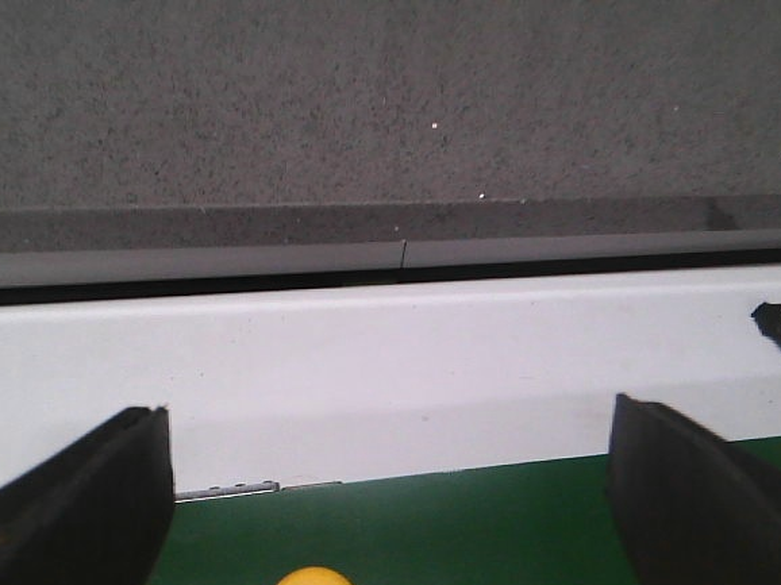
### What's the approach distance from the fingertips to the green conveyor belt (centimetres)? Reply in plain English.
Around 17.9cm forward.

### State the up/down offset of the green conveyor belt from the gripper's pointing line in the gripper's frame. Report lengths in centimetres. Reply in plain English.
17.5cm down in the wrist view.

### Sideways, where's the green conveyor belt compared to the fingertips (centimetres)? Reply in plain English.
Best guess: 6.0cm to the right.

